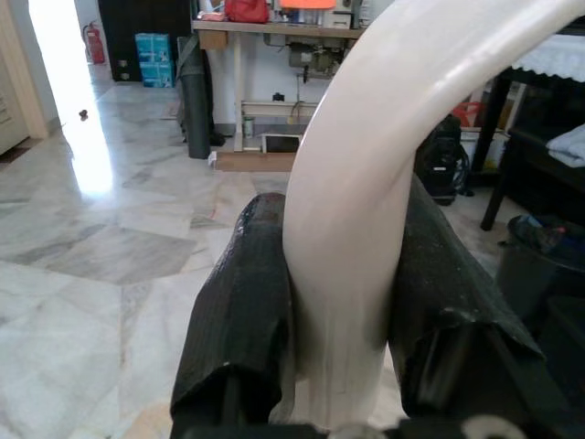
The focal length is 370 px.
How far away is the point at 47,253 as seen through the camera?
49.81 inches

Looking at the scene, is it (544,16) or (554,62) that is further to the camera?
(554,62)

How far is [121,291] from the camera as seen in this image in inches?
44.55

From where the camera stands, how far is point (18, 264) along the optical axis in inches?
47.53

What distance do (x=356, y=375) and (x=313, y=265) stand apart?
0.03 m

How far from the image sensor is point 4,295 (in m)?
1.09

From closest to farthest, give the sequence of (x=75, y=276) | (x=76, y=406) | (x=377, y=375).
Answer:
(x=377, y=375) → (x=76, y=406) → (x=75, y=276)

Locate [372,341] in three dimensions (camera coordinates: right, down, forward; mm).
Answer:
(15, 25, 72)

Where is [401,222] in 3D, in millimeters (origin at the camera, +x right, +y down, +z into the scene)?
(17, 2, 60)

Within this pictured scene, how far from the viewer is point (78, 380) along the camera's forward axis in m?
0.88

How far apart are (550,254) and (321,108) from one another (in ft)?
3.78

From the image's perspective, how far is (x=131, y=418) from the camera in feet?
2.68

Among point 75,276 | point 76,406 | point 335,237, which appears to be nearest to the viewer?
point 335,237

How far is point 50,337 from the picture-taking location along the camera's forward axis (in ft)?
3.19

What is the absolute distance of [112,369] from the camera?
906 mm

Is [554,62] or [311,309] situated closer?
[311,309]

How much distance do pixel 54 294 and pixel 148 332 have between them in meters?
0.35

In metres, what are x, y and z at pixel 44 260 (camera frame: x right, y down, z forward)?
(-0.845, 0.160, 1.236)

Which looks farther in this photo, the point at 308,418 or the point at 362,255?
the point at 308,418

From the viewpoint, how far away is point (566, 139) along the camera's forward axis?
1150 millimetres

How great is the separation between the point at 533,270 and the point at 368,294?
1.13 metres

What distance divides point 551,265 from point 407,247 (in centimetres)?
108.3
